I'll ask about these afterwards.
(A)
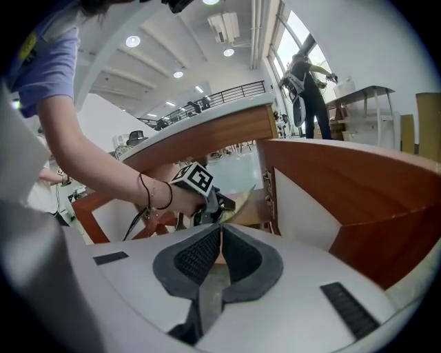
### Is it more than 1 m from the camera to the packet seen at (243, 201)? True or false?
false

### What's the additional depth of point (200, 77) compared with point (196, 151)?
4.73 m

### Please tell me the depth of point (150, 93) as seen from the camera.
5.16 m

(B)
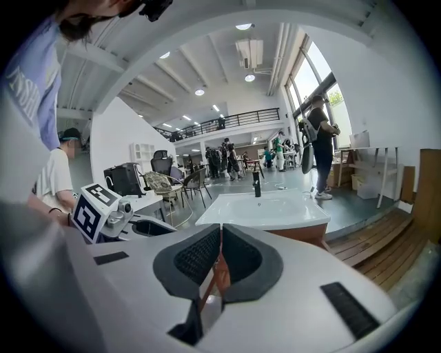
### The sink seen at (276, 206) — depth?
0.60 m

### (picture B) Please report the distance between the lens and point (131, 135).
2.95 m

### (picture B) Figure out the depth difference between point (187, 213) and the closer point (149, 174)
0.48 m

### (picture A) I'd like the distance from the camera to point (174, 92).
5.48 m

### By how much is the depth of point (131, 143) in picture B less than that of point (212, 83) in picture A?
2.29 m

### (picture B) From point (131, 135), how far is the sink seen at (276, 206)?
4.56 m

